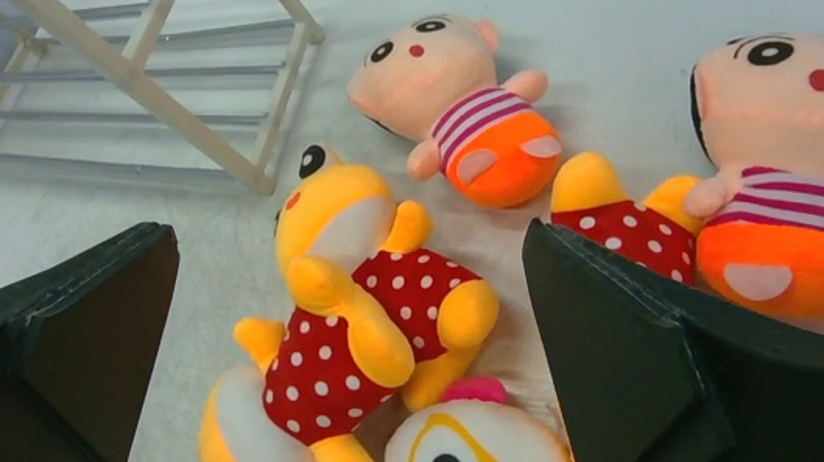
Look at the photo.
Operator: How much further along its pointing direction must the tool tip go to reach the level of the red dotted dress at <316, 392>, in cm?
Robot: Along the gripper's pointing direction, the red dotted dress at <316, 392> lies ahead of the fingertips by 4.0 cm.
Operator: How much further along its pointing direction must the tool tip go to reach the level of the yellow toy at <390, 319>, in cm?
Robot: Along the gripper's pointing direction, the yellow toy at <390, 319> lies ahead of the fingertips by 7.6 cm.
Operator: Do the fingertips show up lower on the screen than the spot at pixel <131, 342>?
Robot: No.
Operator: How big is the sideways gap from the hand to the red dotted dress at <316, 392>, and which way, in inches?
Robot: I need to move sideways to line up with the red dotted dress at <316, 392>, and the move is 0.7 in to the left.
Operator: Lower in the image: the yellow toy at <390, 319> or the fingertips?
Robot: The yellow toy at <390, 319> is lower in the image.
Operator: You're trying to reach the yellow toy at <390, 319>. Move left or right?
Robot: To grasp the yellow toy at <390, 319>, the jaws have to slide right.
